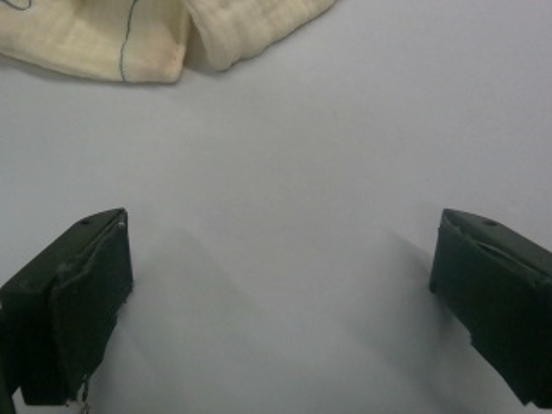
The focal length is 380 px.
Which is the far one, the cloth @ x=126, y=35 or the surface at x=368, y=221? cloth @ x=126, y=35
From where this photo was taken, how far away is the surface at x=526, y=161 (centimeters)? 14
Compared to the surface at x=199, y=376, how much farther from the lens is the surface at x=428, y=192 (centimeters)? 3
